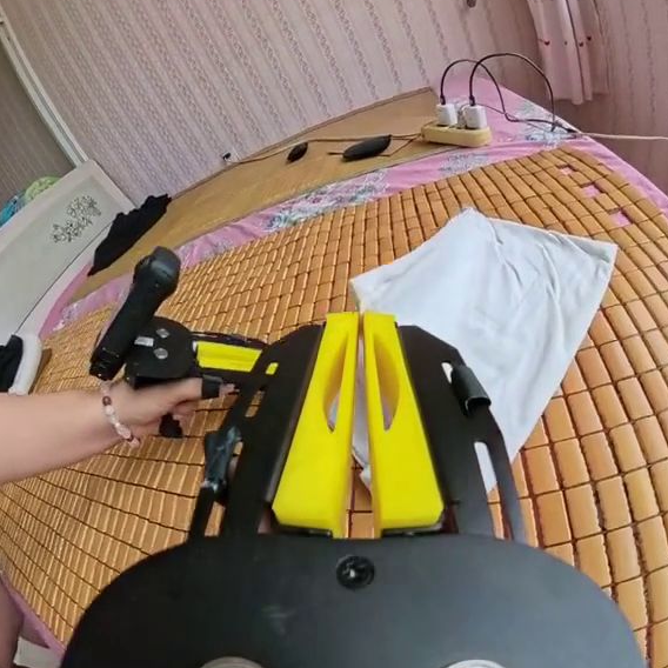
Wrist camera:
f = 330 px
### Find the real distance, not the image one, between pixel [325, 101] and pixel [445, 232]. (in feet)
4.7 ft or so.

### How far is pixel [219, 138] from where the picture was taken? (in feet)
Around 5.2 ft.

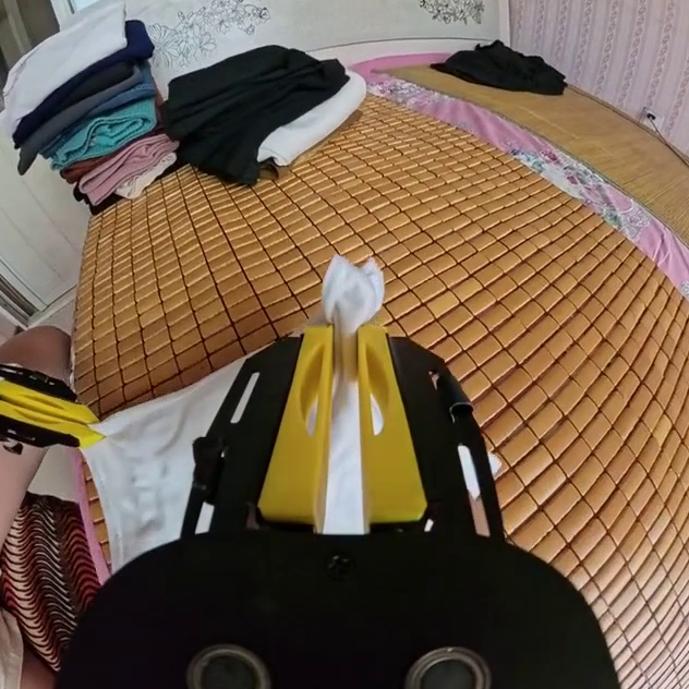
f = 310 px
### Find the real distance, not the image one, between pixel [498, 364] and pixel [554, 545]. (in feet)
0.6 ft or so.

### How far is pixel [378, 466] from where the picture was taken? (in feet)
Around 0.2 ft.

